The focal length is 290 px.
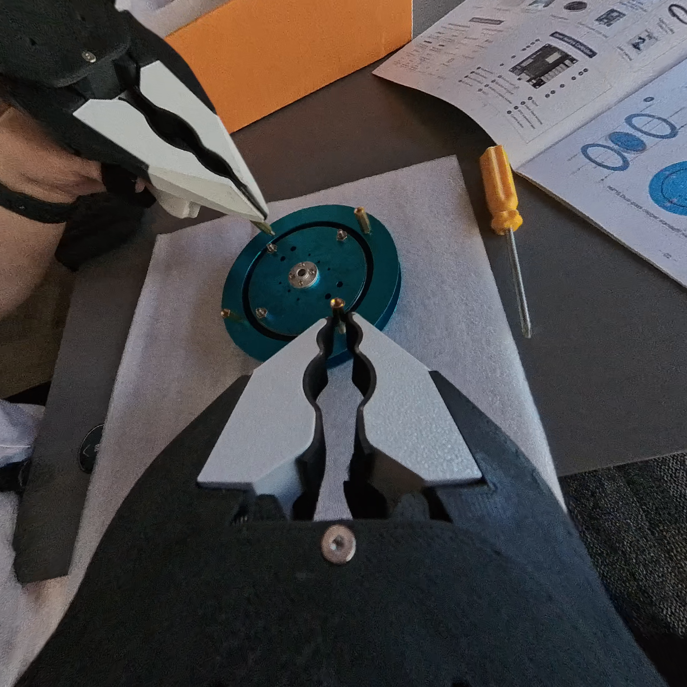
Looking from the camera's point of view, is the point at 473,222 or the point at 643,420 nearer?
the point at 643,420

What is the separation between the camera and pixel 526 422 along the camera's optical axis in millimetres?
145

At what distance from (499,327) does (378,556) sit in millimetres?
151

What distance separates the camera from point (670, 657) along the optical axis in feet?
1.806

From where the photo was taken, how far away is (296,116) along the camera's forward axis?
30.3 cm

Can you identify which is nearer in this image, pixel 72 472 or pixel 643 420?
pixel 643 420

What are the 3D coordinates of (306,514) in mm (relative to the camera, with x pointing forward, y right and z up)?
(155, -20, -92)

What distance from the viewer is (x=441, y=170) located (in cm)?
22.0

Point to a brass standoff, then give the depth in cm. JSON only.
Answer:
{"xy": [266, 227], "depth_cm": 19.8}

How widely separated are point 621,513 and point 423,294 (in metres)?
0.841

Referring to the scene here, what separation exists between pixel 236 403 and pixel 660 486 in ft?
3.195

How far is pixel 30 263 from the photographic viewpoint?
27.0 cm

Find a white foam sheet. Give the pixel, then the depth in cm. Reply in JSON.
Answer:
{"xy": [446, 297], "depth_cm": 18.1}

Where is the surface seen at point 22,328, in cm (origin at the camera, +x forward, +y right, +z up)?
(150.7, -168.1, 7.8)

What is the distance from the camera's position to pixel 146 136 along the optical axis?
16.1cm

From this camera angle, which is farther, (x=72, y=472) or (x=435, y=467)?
(x=72, y=472)

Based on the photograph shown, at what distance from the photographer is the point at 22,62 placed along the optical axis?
5.58 inches

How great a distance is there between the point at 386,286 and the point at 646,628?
36.59 inches

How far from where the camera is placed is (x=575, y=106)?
204mm
